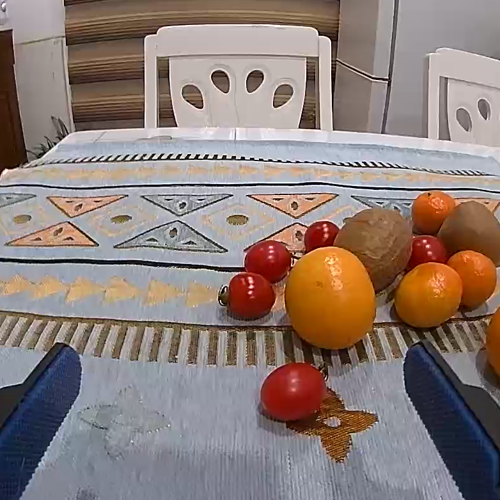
If you scatter-plot the objects' pixel coordinates on matplotlib's default y-up axes without inverting them, which of the small red fruit at (247, 295) or the tomato at (294, 390) is plotted lower?
The small red fruit
If this image loads line by line from the bottom up, which of the tomato at (294, 390) or the small red fruit at (247, 295) appears on screen first?
The tomato
